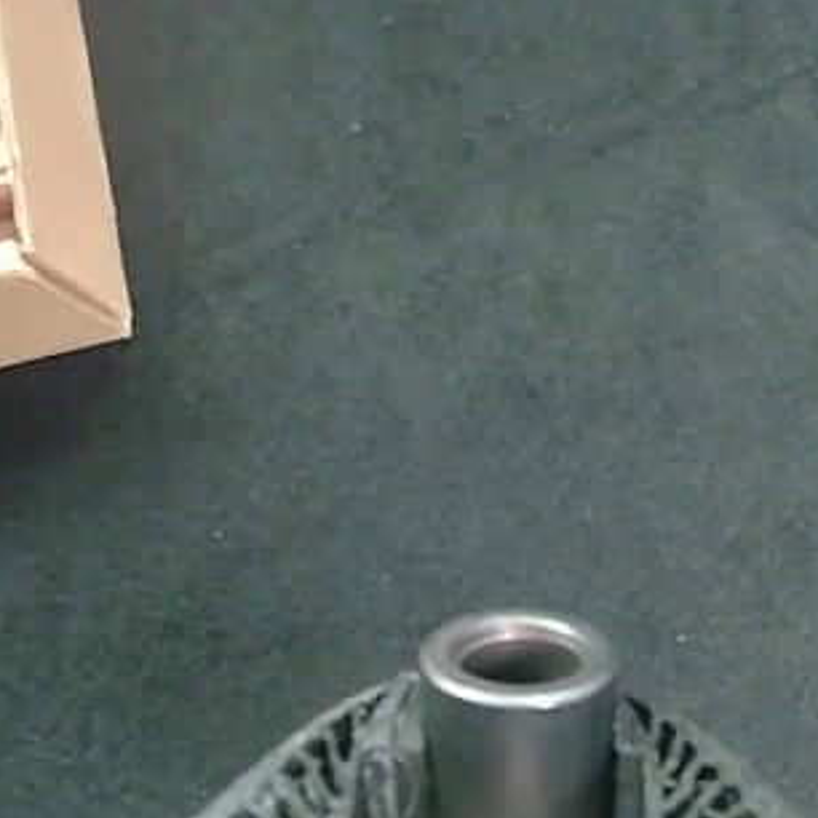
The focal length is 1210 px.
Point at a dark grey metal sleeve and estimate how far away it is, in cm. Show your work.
Position in the image: (490, 803)
Opposite edges: (431, 809), (610, 809)
Apparent size = 610 - 431 = 179 px
True size: about 1.8 cm
Depth = focal length * true size / apparent size = 1210 * 1.8 / 179 = 12.2 cm
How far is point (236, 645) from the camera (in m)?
0.248
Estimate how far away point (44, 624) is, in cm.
25.6
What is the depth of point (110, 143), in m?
0.272
